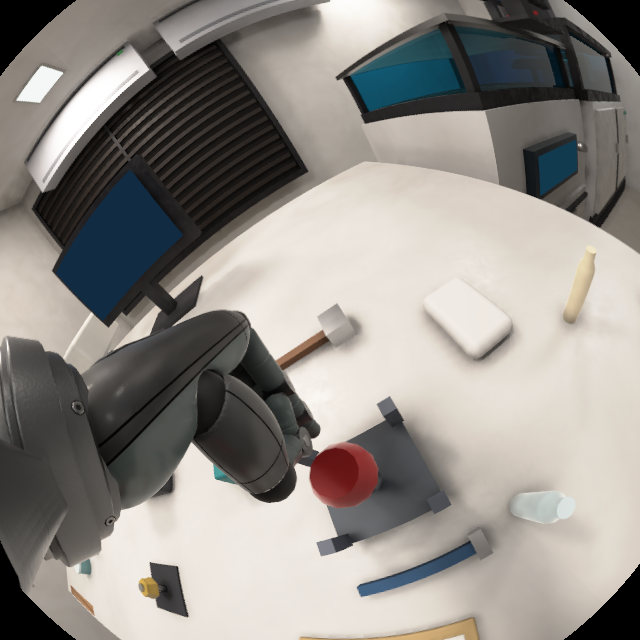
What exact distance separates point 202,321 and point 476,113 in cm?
100.1

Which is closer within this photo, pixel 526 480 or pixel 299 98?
pixel 526 480

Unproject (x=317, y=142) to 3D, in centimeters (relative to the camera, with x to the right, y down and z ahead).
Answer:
(-2.5, -175.7, 195.6)

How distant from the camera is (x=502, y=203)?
45.5 centimetres

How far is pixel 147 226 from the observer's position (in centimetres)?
72.4

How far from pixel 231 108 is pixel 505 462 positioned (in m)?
2.61

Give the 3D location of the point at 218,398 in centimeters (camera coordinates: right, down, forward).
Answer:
(-3.6, 2.8, 7.8)

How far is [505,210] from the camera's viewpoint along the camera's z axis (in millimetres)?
435

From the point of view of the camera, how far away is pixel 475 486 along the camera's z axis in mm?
190

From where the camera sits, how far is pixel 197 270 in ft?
4.25

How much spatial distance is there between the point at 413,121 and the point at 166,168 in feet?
6.77

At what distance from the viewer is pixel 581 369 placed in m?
0.18

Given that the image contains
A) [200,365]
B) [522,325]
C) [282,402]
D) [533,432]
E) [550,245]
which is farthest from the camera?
[550,245]

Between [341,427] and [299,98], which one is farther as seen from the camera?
[299,98]

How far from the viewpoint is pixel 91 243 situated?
65.2 centimetres

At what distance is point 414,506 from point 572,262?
489 mm

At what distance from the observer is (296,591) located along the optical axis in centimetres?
17.3

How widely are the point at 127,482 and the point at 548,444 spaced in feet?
1.18

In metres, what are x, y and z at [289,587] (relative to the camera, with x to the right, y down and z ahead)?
(-0.041, 0.360, 0.180)

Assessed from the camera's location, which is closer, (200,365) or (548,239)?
(200,365)

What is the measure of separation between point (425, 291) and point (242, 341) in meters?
0.38

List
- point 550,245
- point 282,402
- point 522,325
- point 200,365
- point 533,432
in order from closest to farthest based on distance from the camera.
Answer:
1. point 200,365
2. point 282,402
3. point 533,432
4. point 522,325
5. point 550,245

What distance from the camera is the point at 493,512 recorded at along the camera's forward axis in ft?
0.52
